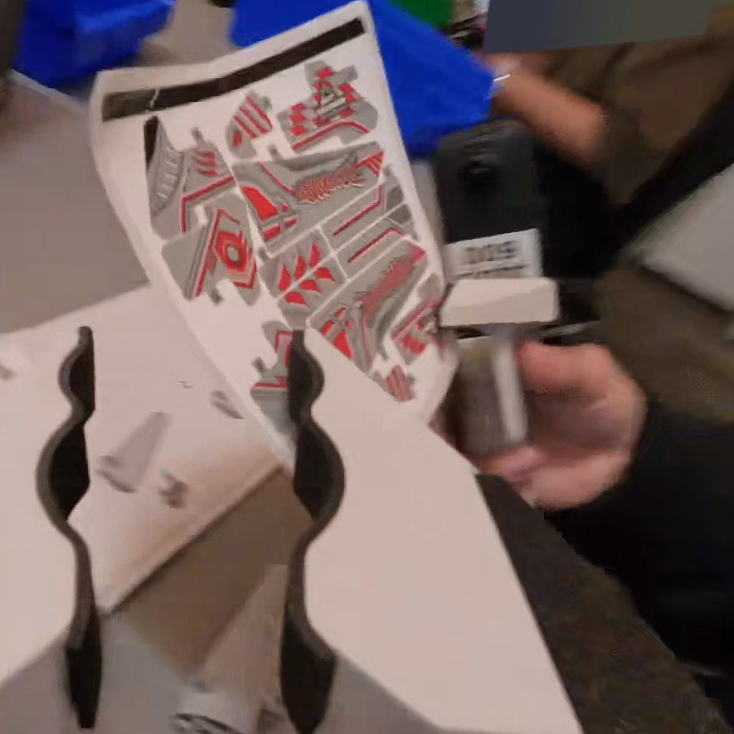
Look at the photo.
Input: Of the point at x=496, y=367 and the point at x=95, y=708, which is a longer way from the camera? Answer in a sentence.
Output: That's the point at x=496, y=367.
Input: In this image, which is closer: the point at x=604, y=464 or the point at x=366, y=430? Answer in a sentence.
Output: The closer one is the point at x=366, y=430.
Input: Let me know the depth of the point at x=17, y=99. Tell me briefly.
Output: Close to 17.7 inches.
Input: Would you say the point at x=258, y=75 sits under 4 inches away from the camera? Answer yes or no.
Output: no
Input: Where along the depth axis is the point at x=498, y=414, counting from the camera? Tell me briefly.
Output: Depth: 11.1 inches.
